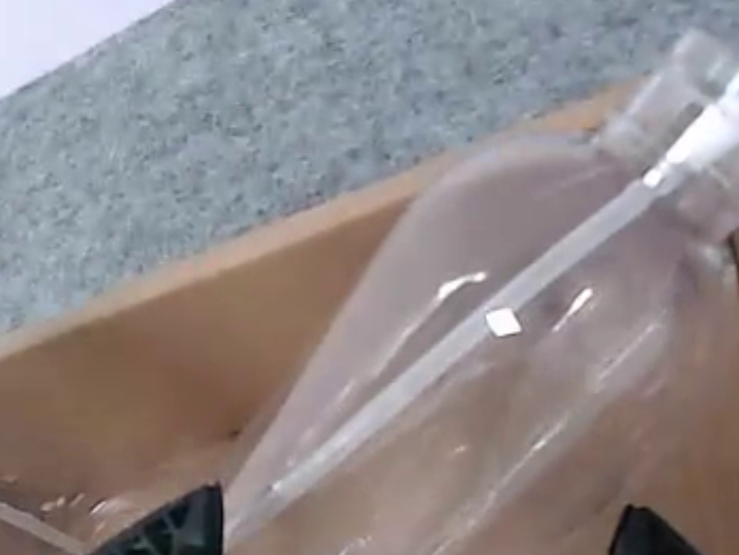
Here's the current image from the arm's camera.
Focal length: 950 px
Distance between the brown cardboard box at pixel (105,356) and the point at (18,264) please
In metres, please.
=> 0.137 m.
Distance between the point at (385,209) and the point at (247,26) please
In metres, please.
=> 0.164 m.
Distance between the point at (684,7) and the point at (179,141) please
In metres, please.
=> 0.145 m.
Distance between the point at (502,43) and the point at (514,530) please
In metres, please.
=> 0.128 m.
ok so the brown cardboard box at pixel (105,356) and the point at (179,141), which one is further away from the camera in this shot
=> The point at (179,141).
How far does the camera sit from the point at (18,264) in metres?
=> 0.301 m.
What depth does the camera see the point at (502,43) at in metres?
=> 0.249 m.
